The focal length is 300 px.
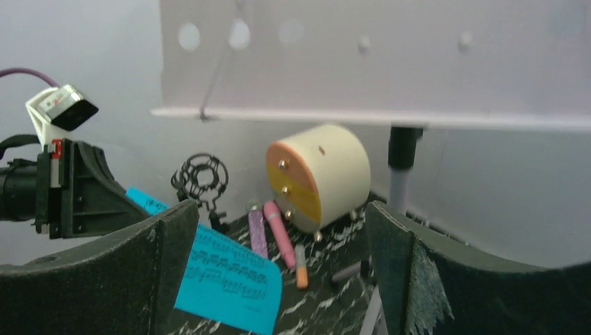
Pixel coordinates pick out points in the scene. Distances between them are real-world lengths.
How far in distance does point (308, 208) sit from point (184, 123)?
0.364 m

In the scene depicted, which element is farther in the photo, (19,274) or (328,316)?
(328,316)

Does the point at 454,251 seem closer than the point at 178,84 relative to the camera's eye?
Yes

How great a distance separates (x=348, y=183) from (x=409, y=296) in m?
0.619

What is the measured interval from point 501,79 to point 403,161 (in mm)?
87

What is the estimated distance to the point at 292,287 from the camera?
67.0 cm

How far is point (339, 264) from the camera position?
71.0 centimetres

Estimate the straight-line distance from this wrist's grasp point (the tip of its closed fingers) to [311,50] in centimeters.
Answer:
12.7

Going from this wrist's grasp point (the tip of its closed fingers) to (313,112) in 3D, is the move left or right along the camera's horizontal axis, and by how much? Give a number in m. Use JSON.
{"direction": "right", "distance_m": 0.021}

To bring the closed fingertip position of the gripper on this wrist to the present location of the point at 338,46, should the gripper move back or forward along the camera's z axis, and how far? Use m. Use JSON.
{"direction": "forward", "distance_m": 0.065}

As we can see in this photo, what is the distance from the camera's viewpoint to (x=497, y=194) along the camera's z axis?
0.642m

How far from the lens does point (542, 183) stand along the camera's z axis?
0.566 metres

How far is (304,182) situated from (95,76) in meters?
0.476

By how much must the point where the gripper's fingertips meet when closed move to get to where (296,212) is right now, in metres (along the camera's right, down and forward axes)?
(0.009, 0.088, 0.619)

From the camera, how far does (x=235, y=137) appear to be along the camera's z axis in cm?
83.1

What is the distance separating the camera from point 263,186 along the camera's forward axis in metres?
0.949

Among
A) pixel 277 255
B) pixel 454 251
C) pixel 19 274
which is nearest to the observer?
pixel 19 274

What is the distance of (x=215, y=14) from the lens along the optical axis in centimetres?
23.3

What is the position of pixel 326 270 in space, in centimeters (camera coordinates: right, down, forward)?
(7.0, 23.1, 69.9)

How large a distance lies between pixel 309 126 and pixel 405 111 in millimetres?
774

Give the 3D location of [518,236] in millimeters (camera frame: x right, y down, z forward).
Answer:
(471, 139, 634)

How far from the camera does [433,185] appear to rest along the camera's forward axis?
0.770 metres

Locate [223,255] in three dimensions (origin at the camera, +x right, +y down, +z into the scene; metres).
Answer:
(-0.085, 0.099, 0.353)

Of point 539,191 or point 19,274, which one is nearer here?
point 19,274

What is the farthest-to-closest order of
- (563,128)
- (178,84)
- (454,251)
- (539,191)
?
(539,191), (178,84), (563,128), (454,251)

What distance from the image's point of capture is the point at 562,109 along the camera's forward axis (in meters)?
0.188

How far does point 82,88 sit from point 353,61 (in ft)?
1.969
